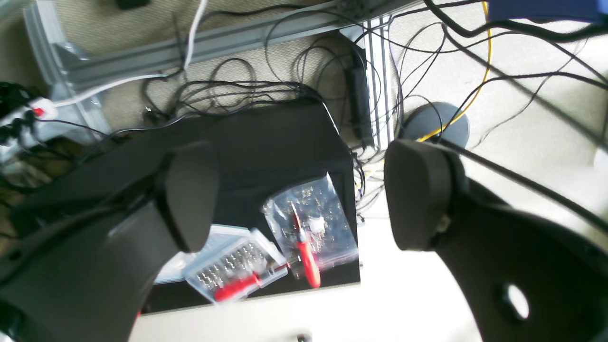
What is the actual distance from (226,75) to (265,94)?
6.9 centimetres

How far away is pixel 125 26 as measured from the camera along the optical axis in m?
0.398

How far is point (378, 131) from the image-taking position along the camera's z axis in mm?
454

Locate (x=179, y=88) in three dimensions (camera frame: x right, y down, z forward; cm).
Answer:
(-21.7, -14.3, 43.2)

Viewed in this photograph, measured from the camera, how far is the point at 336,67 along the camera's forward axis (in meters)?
0.421

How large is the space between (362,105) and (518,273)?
410 millimetres

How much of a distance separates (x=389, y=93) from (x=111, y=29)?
1.486 ft

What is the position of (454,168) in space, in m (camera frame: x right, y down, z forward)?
(0.040, -0.001, 0.071)

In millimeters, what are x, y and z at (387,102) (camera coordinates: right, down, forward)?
(133, -120, 436)

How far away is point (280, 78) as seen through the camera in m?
0.430

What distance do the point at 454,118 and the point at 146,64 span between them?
0.523 m

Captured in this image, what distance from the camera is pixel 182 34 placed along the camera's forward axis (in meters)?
0.398

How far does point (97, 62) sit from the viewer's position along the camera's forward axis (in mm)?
407

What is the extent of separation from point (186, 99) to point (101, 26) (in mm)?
161

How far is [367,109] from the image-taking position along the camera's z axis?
44.0 cm

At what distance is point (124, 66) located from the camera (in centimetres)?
40.8

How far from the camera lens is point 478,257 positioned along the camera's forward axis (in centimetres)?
6.3
